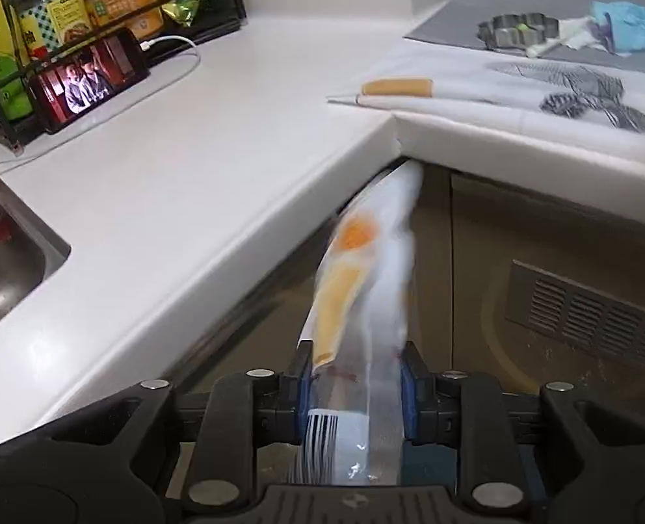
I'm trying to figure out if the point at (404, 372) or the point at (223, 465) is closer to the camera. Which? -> the point at (223, 465)
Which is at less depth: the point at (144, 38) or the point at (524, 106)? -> the point at (524, 106)
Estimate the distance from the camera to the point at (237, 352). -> 33.2 centimetres
